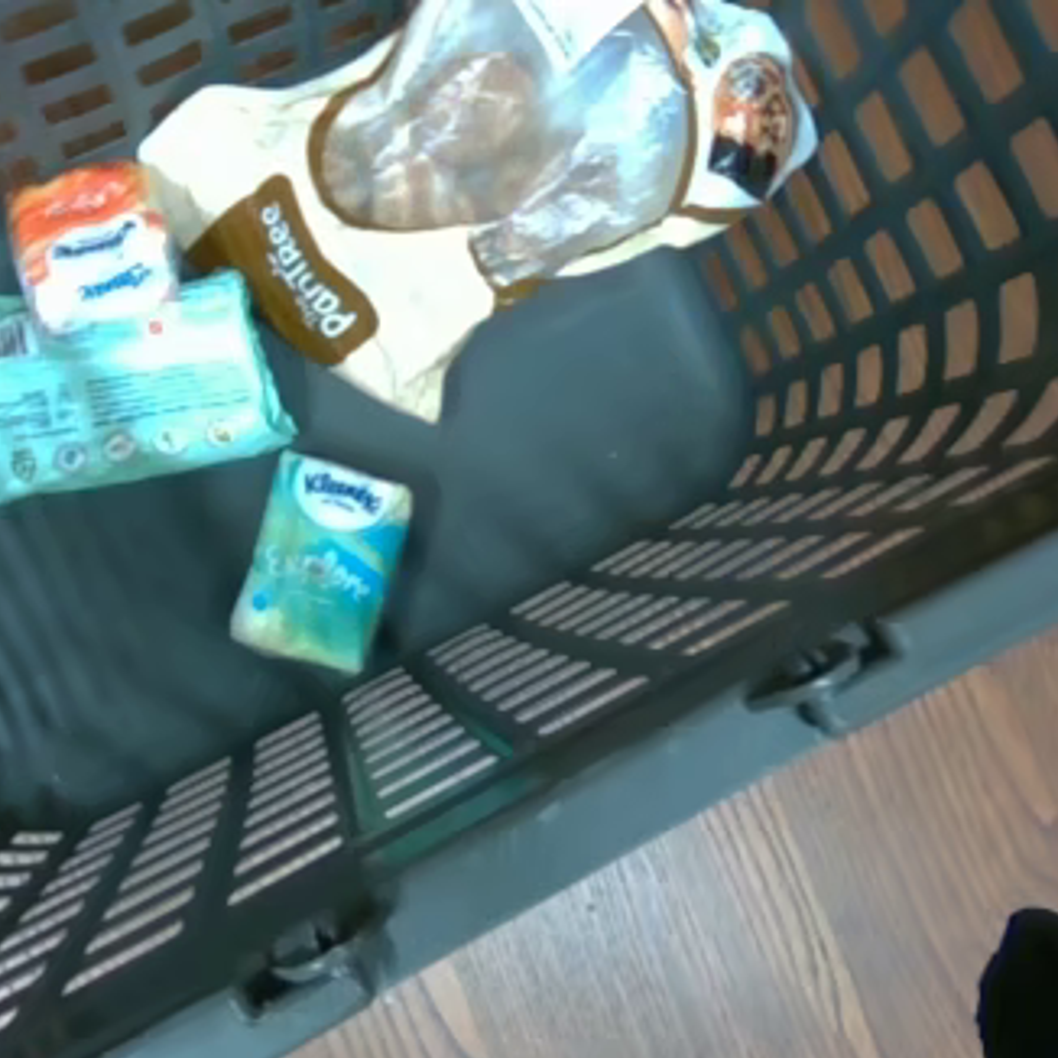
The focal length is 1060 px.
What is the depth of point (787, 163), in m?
0.340
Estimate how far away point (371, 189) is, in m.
0.370
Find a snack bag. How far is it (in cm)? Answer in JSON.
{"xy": [95, 270], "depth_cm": 35.7}
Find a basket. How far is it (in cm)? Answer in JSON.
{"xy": [838, 439], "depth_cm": 36.4}
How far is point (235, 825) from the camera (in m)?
0.285
